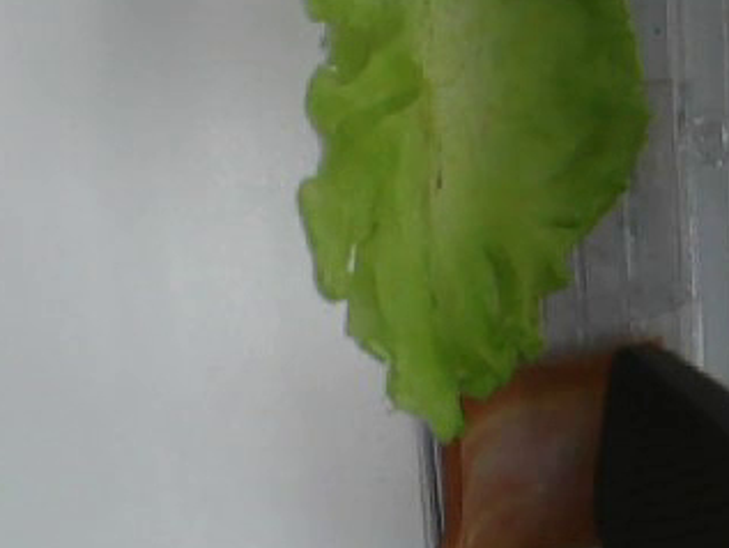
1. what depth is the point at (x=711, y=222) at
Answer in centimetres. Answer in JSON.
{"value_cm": 25.3}
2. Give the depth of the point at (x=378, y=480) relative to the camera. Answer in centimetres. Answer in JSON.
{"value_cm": 27.0}
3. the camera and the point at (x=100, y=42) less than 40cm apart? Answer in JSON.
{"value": true}
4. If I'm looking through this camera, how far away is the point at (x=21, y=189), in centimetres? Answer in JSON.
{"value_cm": 24.7}
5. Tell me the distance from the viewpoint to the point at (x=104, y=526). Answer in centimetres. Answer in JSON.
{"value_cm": 27.2}
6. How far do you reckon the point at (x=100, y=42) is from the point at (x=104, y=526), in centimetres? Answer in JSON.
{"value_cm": 11.4}
